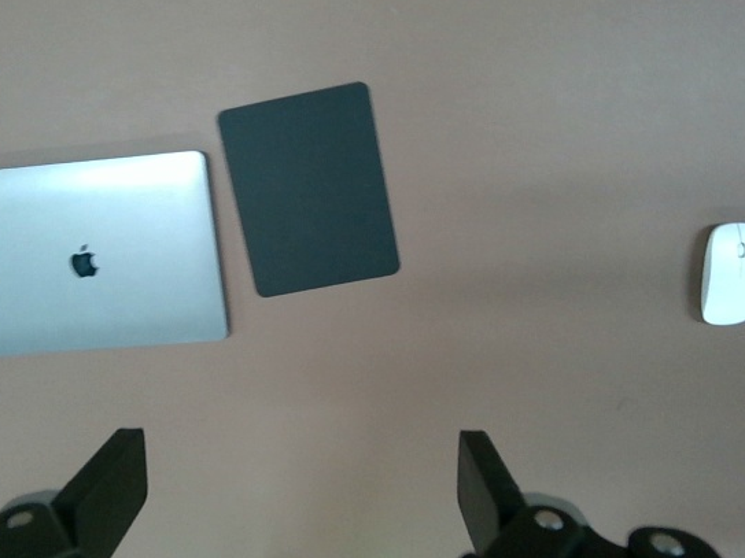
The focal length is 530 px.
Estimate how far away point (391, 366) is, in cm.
61.4
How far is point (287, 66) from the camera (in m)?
0.550
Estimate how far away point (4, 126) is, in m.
0.570
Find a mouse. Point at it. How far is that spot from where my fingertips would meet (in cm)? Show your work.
Where the fingertips would meet: at (301, 457), depth: about 16.4 cm
Mouse: at (731, 273), depth: about 55.7 cm
Ahead = object depth - fingertip depth = 55.7 - 16.4 = 39.3 cm
Right of the fingertips: about 43.0 cm
Down from the fingertips: about -4.5 cm
Total distance = sqrt(ahead^2 + right^2 + down^2) = sqrt(39.3^2 + 43.0^2 + (-4.5)^2) = 58.4 cm
